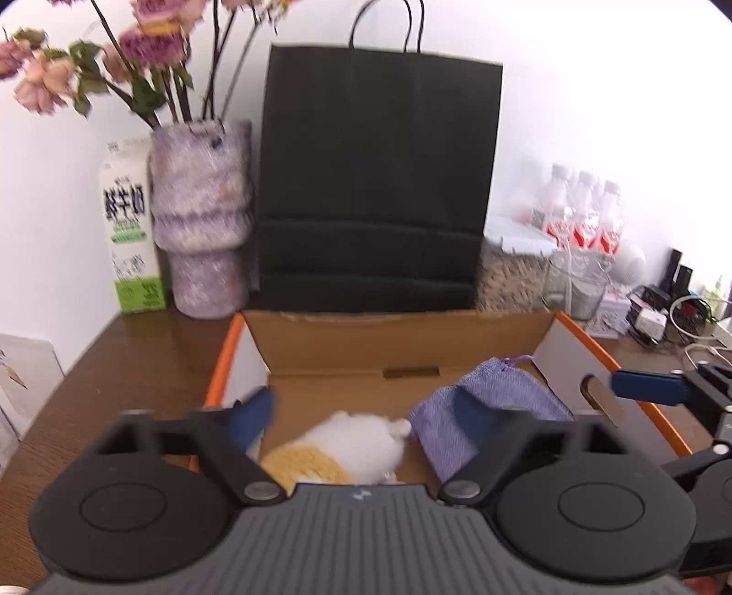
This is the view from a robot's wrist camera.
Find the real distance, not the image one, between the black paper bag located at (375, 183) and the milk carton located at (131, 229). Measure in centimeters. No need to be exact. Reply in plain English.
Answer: Between the black paper bag located at (375, 183) and the milk carton located at (131, 229), the distance is 31cm.
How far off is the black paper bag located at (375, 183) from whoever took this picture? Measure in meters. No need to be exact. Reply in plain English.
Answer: The camera sees the black paper bag located at (375, 183) at a depth of 0.35m.
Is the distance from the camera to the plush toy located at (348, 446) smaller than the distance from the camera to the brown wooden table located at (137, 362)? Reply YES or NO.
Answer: YES
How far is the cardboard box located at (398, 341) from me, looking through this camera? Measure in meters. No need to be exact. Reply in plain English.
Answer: Measured from the camera, the cardboard box located at (398, 341) is 0.32m away.
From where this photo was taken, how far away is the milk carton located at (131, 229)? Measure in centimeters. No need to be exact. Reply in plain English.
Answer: The range from the camera to the milk carton located at (131, 229) is 35cm.
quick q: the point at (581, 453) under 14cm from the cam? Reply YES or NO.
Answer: YES
